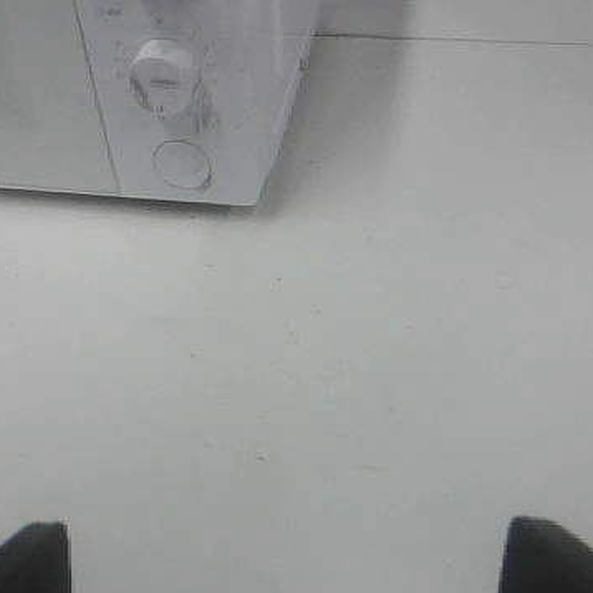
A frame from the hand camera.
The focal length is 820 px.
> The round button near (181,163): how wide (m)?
0.036 m
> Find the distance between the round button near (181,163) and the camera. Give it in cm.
51.4 cm
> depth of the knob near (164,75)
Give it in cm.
45.1 cm
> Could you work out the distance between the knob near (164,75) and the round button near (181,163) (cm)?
7.0 cm
